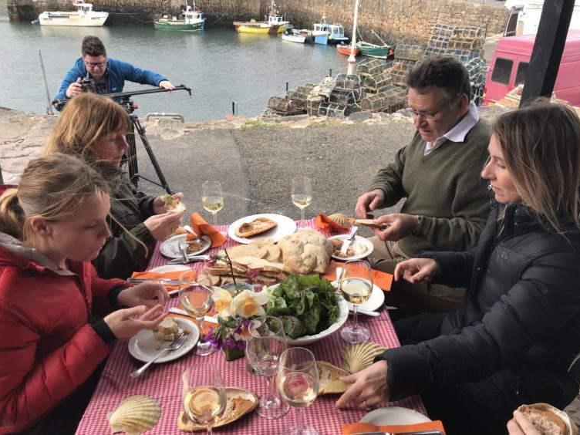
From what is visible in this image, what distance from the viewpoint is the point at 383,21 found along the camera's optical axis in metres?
37.1

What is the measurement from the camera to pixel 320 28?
128 ft

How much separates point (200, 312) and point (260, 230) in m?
0.96

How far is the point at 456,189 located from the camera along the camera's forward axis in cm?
272

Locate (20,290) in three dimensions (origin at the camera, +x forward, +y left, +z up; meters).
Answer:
(1.55, 0.94, -0.25)

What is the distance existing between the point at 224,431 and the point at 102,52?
17.7 ft

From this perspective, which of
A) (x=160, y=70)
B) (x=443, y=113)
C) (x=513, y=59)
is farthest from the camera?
(x=160, y=70)

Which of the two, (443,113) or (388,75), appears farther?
(388,75)

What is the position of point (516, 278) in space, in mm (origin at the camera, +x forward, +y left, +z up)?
(1786, -913, -247)

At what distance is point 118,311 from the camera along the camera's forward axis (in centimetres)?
166

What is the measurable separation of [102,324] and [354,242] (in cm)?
141

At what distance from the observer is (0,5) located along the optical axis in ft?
153

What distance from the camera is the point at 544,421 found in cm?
132

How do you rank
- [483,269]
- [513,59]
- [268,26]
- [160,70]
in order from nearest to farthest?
[483,269] < [513,59] < [160,70] < [268,26]

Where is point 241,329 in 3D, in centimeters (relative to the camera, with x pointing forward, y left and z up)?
(159, 18, -40)

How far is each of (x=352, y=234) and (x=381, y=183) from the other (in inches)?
28.9

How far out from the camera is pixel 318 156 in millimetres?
7019

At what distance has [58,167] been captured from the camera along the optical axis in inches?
67.9

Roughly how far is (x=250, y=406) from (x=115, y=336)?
1.84ft

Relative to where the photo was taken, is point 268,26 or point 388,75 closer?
point 388,75

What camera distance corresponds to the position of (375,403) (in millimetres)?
1477

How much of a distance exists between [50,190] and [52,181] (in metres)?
0.03

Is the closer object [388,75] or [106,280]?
[106,280]
